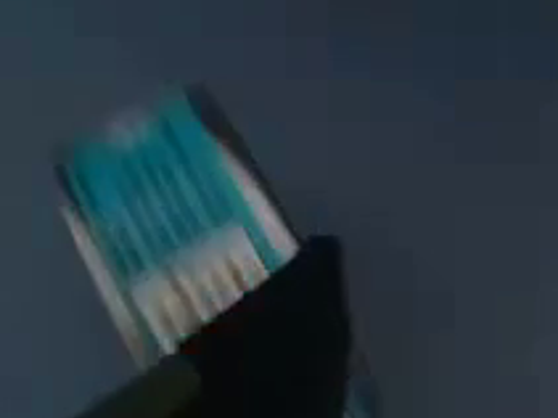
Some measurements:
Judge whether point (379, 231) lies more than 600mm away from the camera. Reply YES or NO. NO
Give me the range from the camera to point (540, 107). 248mm
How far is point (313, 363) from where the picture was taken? 86mm
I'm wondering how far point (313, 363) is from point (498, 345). 160mm
